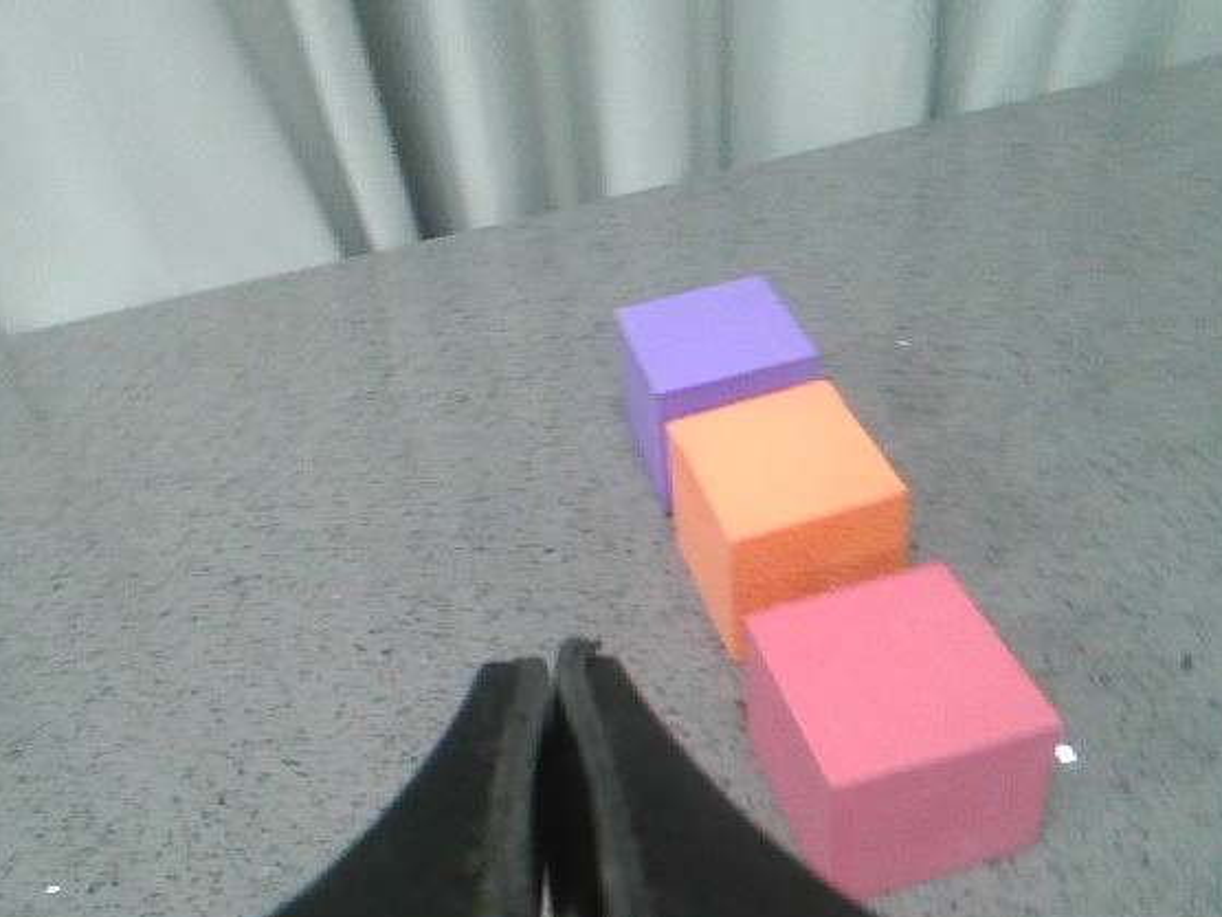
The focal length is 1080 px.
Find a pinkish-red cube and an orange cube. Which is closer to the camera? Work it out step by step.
Pinkish-red cube: pixel (906, 737), depth ≈ 26.4 cm
Orange cube: pixel (790, 500), depth ≈ 33.3 cm
Comparison: 26.4 < 33.3
Answer: pinkish-red cube
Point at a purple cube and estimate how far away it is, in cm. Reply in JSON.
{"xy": [711, 346], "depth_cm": 40.3}
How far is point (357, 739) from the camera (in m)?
0.365
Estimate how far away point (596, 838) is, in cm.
8.4
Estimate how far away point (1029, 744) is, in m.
0.263
